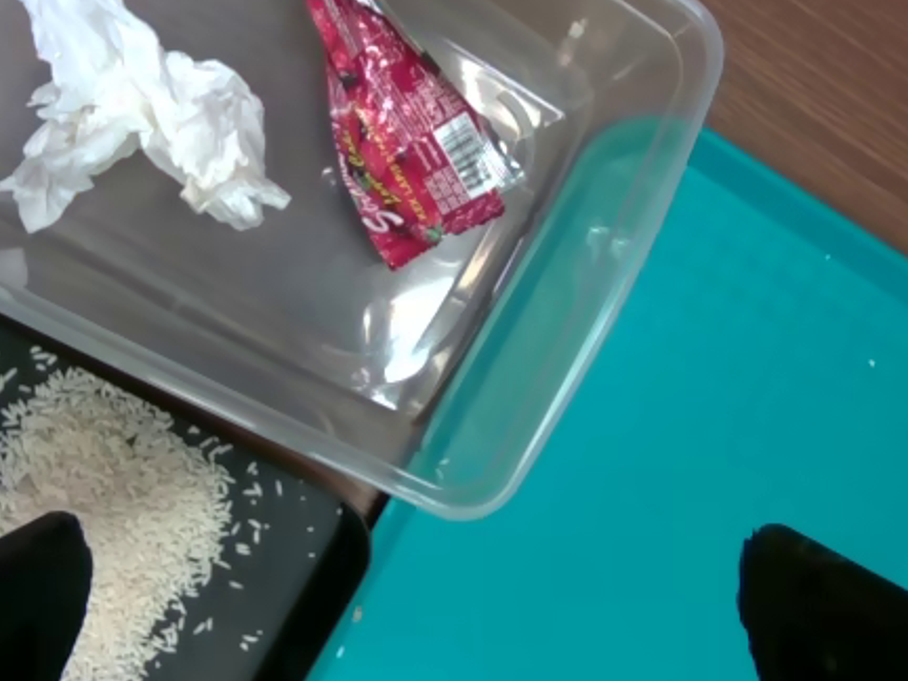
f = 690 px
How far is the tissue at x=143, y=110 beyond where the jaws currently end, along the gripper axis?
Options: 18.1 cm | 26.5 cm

18.1 cm

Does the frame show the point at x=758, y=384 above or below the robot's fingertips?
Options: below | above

above

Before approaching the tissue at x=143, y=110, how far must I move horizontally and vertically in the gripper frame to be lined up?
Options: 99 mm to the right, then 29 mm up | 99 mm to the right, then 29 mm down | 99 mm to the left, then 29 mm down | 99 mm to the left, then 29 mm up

99 mm to the left, then 29 mm up

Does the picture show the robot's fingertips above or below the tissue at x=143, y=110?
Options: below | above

below

